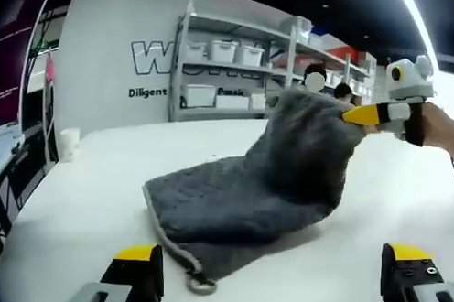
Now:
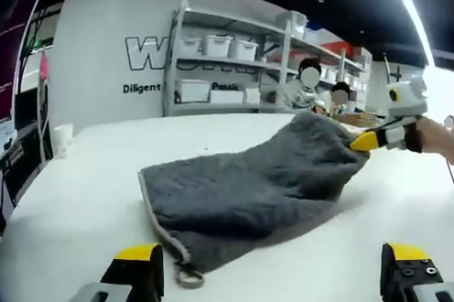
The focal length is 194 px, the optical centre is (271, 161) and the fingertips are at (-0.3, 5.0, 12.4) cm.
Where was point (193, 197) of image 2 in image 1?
[199, 207]
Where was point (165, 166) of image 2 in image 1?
[169, 177]
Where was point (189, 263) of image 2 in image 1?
[201, 272]
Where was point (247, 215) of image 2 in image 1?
[252, 222]
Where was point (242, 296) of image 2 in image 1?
out of view
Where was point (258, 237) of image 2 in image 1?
[265, 243]
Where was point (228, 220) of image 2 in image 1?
[234, 228]
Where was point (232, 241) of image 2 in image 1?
[240, 248]
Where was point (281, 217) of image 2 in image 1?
[286, 220]
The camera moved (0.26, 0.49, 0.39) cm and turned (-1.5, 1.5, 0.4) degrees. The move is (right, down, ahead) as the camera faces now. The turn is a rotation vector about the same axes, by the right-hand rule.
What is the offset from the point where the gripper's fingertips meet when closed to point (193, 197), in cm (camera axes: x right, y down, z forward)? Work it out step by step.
Match in image 1: (199, 207)
Lens distortion: small
With the camera's turn undone = (199, 207) rotated by (1.5, -1.5, -0.4) degrees = (194, 203)
Parallax in y = 203 − 197 = 6 px, too small to triangulate
Estimated depth ≈ 21.9 cm
Right of the camera ≈ -9.4 cm
Down from the camera ≈ 4.3 cm
From the fingertips = (right, down, depth) − fingertips = (-9.4, 4.3, 21.9) − (-0.3, 5.0, 12.4) = (-9.1, -0.7, 9.5) cm
If I closed now, would that point be between the fingertips? no
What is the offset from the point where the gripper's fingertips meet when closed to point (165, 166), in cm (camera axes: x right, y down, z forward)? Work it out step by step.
Match in image 1: (169, 177)
Lens distortion: too large to triangulate
Estimated depth ≈ 26.2 cm
Right of the camera ≈ -16.0 cm
Down from the camera ≈ 0.7 cm
From the fingertips = (right, down, depth) − fingertips = (-16.0, 0.7, 26.2) − (-0.3, 5.0, 12.4) = (-15.7, -4.3, 13.8) cm
If I closed now, would that point be between the fingertips? no
